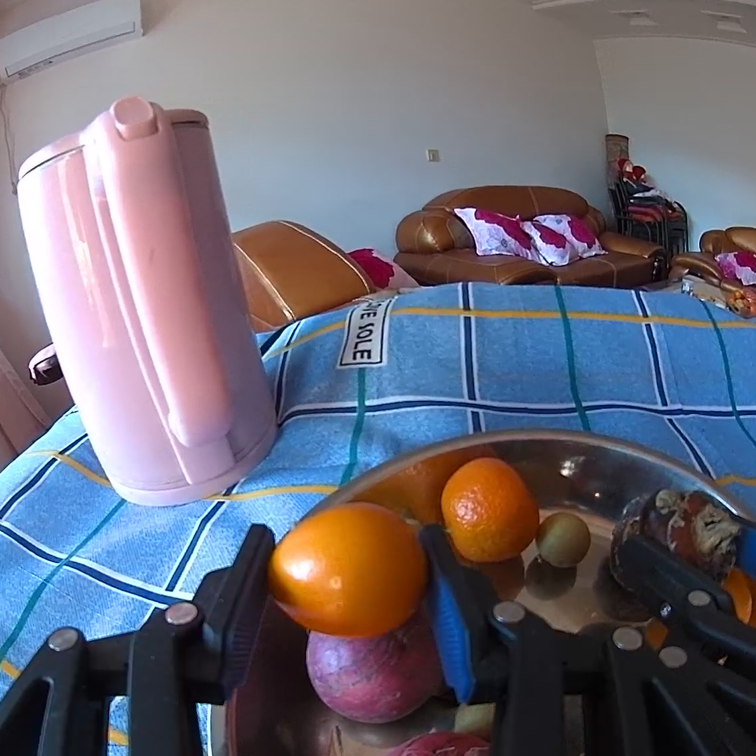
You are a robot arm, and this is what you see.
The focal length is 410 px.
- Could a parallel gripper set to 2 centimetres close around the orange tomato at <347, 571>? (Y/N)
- N
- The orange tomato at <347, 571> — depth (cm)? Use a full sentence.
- Relative to the camera, the orange tomato at <347, 571> sits at a depth of 9.0 centimetres.
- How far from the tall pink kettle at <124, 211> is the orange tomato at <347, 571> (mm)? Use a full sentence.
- The vector from the orange tomato at <347, 571> to the tall pink kettle at <124, 211> has a length of 134 millimetres.
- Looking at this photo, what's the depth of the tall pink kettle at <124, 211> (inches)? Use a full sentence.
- The tall pink kettle at <124, 211> sits 4.4 inches from the camera.
